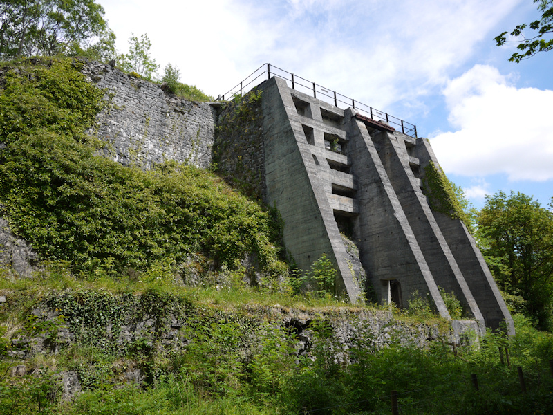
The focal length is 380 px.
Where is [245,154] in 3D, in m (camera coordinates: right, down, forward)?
(-1.43, -2.46, 17.44)

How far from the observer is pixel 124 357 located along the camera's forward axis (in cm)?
697

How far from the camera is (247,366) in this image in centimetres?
793

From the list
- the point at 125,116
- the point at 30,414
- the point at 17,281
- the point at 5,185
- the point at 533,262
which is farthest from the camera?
the point at 533,262

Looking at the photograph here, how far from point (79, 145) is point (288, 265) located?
808cm

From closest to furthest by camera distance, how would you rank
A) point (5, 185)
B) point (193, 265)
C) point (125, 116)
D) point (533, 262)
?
point (5, 185)
point (193, 265)
point (125, 116)
point (533, 262)

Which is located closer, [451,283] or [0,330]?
[0,330]

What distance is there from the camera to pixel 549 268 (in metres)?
25.7

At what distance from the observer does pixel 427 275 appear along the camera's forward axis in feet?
48.8

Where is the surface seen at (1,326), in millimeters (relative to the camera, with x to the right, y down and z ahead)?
(-4258, 1832, 5805)

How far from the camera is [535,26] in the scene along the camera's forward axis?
721 cm

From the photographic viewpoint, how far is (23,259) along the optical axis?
868 centimetres

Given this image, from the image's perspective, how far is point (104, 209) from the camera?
10414 millimetres

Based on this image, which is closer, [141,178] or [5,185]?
[5,185]

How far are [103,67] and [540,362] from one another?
1819cm

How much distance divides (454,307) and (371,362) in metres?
9.30

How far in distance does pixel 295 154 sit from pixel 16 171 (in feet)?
31.3

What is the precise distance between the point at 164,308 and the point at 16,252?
3870 mm

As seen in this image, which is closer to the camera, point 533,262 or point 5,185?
point 5,185

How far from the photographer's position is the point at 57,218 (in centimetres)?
960

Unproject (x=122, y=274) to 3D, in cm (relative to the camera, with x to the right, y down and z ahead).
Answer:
(-406, 178, 991)

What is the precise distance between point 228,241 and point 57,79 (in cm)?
782

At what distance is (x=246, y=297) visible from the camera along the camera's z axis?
9.90 m
